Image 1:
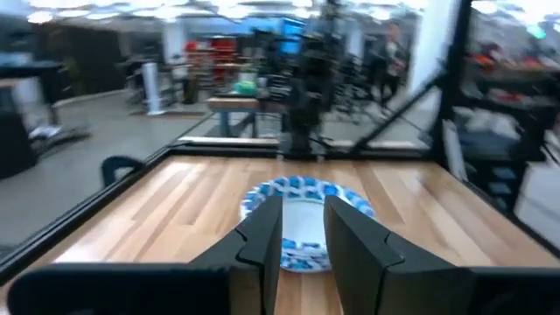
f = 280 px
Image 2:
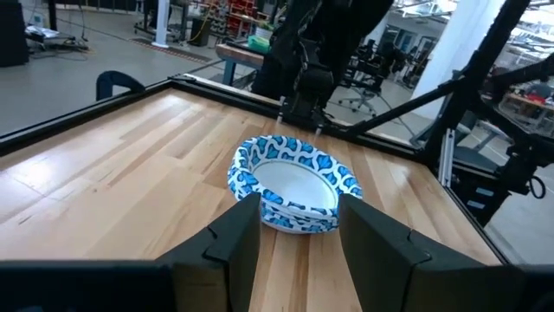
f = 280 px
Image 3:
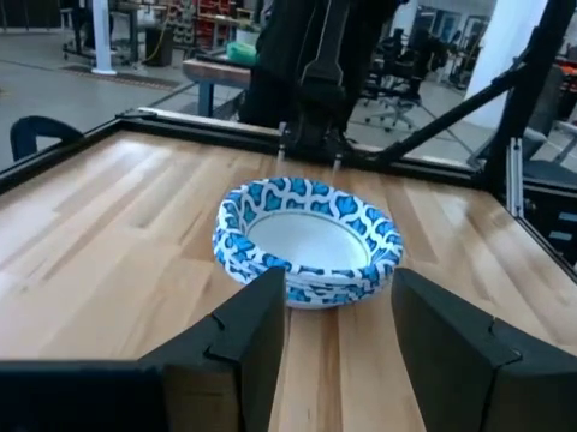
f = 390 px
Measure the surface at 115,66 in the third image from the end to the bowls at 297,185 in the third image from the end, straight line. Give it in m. 5.70
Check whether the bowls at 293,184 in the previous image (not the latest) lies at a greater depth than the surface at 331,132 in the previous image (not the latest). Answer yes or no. no
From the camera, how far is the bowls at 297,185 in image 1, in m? 0.47
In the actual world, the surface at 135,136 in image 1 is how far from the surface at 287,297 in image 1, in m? 4.25
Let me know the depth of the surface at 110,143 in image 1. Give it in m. 3.73
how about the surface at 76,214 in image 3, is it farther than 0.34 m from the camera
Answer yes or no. yes
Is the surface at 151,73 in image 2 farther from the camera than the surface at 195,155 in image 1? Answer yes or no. yes
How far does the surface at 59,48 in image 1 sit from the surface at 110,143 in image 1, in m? 1.98
